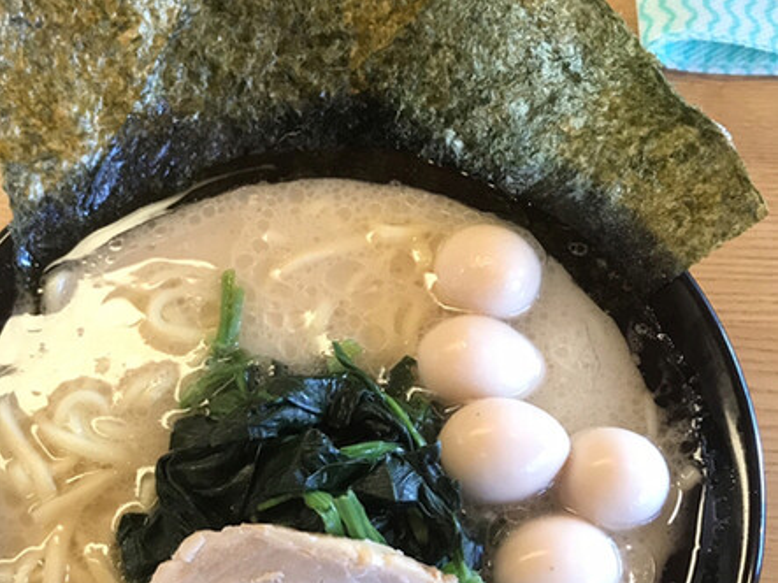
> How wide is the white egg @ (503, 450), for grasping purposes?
approximately 1.0 inches
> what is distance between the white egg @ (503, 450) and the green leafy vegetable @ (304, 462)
approximately 2.0 inches
